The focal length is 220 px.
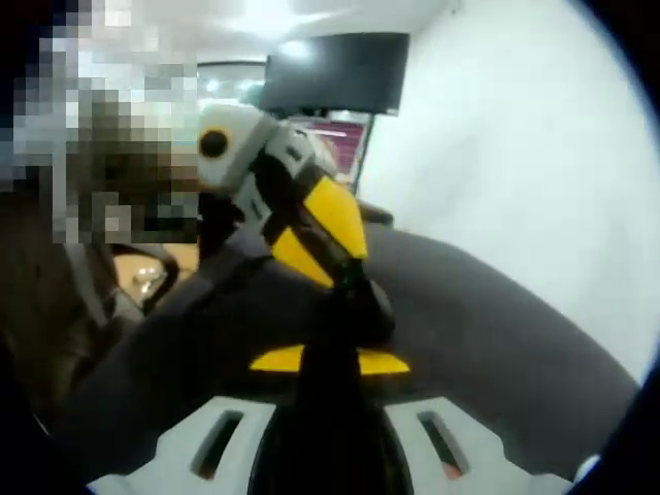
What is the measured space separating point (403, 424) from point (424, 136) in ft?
4.571

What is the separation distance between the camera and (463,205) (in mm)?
774

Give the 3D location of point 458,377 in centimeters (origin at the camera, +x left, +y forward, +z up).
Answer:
(-9.3, 11.9, -9.4)

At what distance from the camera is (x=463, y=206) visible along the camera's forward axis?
2.536ft

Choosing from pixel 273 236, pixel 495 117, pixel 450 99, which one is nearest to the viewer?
pixel 273 236

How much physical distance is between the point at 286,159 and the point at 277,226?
0.170 ft

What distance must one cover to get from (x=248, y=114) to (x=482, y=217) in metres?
0.814

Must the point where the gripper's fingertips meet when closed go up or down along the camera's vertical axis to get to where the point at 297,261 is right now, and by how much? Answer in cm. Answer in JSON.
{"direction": "up", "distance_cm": 4.8}

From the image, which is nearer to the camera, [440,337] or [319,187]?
[319,187]

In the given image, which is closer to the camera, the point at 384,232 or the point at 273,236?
the point at 273,236

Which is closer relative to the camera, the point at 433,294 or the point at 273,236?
the point at 273,236

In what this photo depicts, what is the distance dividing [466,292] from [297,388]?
0.325 meters

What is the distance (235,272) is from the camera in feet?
0.671

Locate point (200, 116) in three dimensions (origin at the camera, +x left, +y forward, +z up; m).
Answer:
(0.098, 0.119, 0.100)

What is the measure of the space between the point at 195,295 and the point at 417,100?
5.447 ft

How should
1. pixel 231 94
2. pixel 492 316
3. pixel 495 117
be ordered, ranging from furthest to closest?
1. pixel 231 94
2. pixel 495 117
3. pixel 492 316

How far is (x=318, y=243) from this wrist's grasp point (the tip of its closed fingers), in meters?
0.063

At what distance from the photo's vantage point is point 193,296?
146 mm

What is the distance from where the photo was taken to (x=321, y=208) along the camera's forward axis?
125mm

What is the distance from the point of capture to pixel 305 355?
0.324 ft

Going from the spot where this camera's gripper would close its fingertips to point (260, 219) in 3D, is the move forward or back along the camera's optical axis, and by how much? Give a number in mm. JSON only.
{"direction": "forward", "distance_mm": 36}

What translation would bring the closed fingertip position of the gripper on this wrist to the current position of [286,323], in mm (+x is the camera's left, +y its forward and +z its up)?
(44, 23, 2)

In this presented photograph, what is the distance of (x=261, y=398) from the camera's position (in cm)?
6.0

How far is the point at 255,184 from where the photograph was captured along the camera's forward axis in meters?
0.174

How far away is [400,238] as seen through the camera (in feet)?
2.022

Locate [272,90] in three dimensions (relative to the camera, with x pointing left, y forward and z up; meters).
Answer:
(0.270, 0.790, 0.740)

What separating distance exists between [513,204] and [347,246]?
708mm
